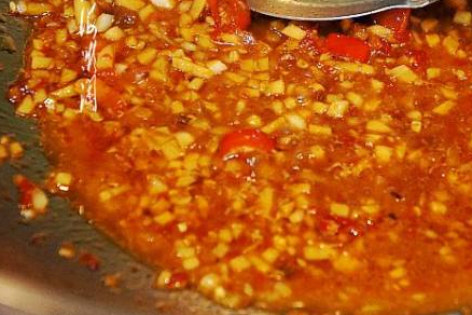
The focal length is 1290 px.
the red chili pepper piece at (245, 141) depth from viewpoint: 46.8 cm
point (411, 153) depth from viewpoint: 46.9 cm
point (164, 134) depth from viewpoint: 47.1 cm
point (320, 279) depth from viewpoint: 43.4 cm
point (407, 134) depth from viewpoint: 47.7 cm
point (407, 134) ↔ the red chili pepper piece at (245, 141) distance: 6.0 cm
